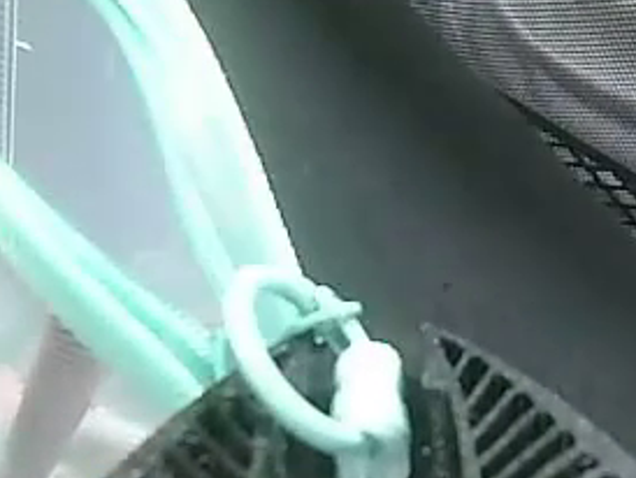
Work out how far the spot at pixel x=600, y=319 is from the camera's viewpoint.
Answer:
Roughly 482 millimetres
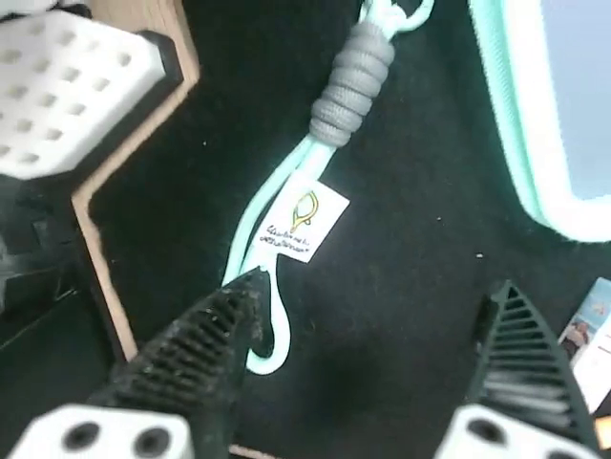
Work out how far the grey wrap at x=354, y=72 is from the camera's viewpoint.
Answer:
Roughly 140 millimetres
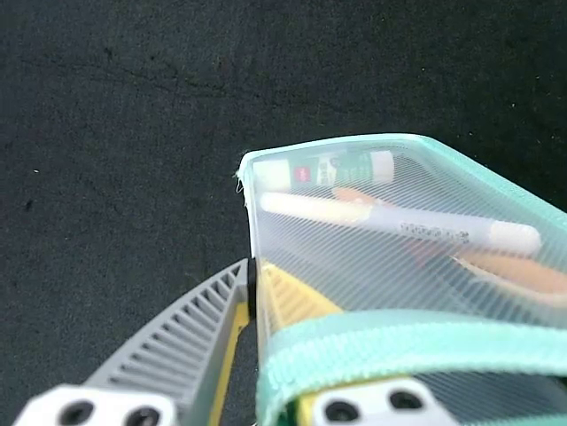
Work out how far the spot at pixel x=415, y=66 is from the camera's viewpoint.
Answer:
Roughly 258 millimetres
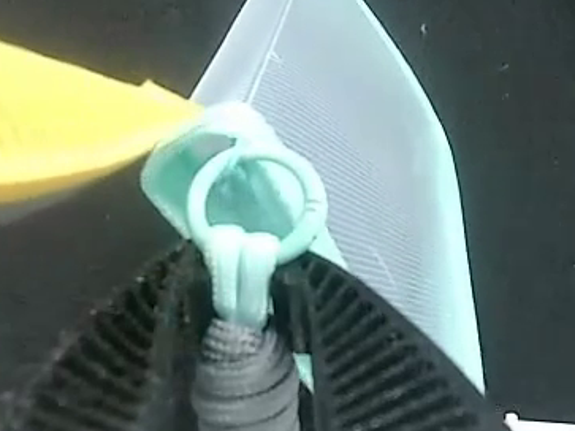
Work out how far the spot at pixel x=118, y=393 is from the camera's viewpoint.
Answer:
Roughly 95 millimetres
